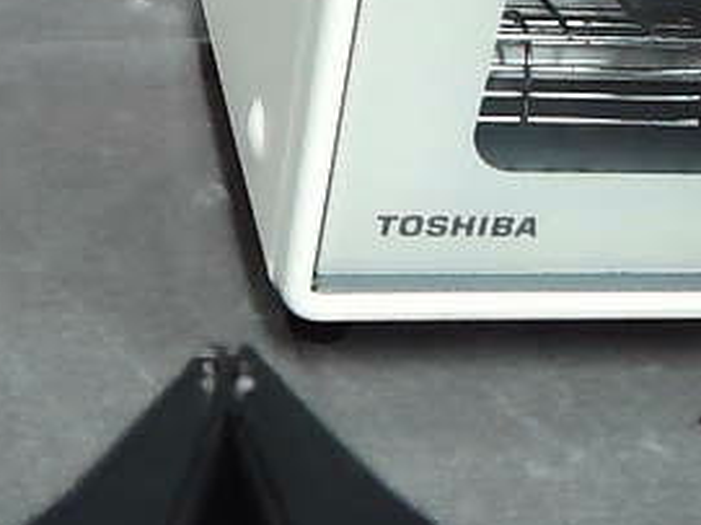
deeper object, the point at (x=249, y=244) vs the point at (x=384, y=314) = The point at (x=249, y=244).
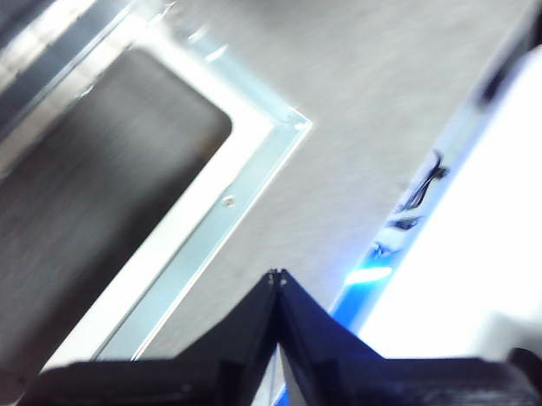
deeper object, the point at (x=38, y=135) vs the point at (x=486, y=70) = The point at (x=486, y=70).
